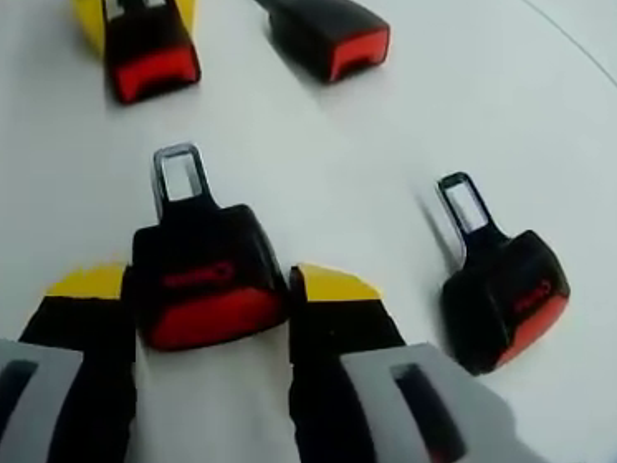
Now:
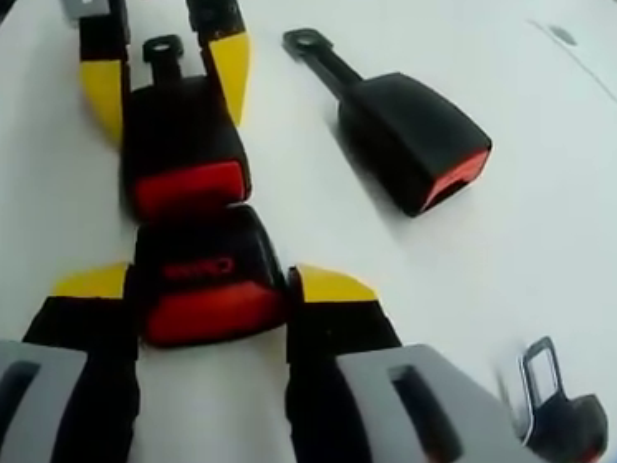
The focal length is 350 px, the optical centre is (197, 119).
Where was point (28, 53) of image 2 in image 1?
[23, 14]
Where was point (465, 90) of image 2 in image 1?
[391, 9]
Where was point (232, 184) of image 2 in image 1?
[180, 62]
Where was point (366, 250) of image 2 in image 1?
[291, 111]
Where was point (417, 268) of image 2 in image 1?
[337, 123]
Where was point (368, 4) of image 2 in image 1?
out of view
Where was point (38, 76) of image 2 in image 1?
[33, 28]
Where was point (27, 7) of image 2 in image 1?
out of view
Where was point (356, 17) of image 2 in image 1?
out of view
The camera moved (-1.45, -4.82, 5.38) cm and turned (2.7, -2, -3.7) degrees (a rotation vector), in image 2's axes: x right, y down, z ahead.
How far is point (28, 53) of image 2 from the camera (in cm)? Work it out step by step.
In image 1: (23, 14)
Lens distortion: too large to triangulate
Estimated depth ~ 28.4 cm
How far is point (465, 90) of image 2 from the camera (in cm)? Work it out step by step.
In image 1: (391, 9)
Lens distortion: too large to triangulate
Estimated depth ~ 19.3 cm
